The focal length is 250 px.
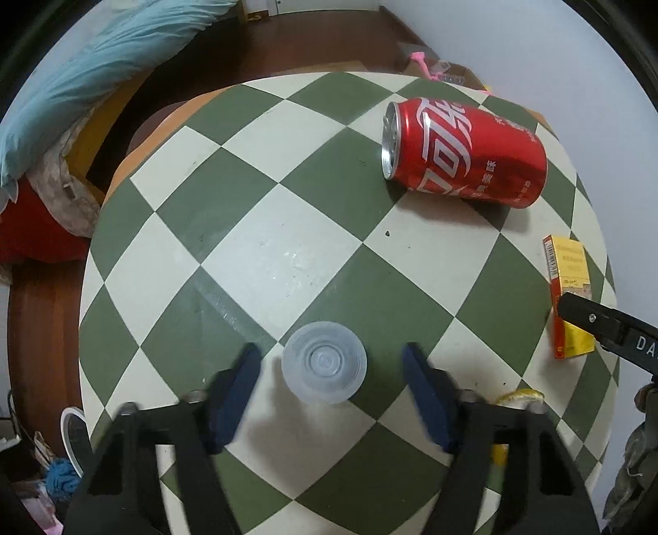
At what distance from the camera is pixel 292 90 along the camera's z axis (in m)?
0.226

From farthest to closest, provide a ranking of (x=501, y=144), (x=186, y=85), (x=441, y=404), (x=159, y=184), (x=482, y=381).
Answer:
(x=186, y=85) > (x=159, y=184) > (x=482, y=381) > (x=501, y=144) > (x=441, y=404)

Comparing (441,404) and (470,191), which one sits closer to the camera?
(441,404)

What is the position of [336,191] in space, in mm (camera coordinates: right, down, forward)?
(3, -69, 189)

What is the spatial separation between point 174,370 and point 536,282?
1.005 feet

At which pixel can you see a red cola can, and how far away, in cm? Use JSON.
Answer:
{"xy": [463, 151], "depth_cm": 13.4}

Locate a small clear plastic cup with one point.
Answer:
[324, 367]

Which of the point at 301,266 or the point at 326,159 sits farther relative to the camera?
the point at 326,159

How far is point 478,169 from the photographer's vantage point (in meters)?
0.140

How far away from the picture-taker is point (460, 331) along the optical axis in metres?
0.162

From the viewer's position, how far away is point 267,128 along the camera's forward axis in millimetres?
209

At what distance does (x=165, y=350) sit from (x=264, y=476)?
0.119m

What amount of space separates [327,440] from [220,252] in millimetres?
154

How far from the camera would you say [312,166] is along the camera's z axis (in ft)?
0.642

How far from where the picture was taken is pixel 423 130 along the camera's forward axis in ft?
0.436

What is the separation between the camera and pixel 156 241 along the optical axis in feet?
0.588

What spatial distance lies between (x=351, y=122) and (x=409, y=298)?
17.4cm

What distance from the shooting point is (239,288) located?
169 mm

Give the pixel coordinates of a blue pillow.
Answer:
[95,70]

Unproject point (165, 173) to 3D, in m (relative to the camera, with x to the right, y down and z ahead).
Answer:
(-0.168, -0.107, 0.198)
